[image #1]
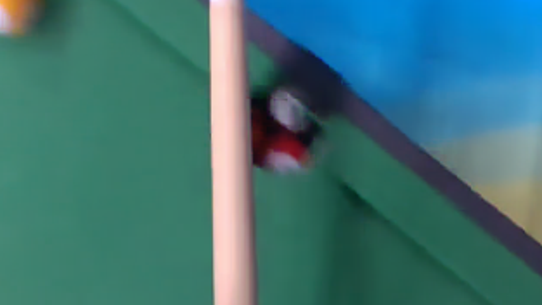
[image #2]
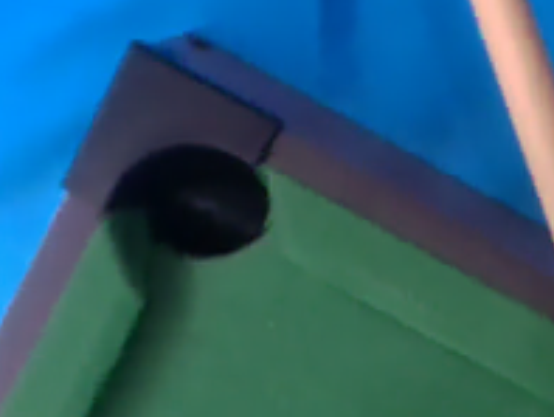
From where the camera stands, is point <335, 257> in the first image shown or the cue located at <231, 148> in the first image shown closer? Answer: the cue located at <231, 148> in the first image shown
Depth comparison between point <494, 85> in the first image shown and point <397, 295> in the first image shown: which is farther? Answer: point <494, 85> in the first image shown
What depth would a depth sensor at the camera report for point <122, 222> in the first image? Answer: approx. 305 mm
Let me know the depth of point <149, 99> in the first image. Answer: approx. 300 mm
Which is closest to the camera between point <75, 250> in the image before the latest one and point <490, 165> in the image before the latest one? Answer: point <75, 250> in the image before the latest one
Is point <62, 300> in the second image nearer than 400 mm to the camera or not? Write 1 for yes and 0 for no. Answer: 1
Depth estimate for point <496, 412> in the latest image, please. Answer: approx. 325 mm
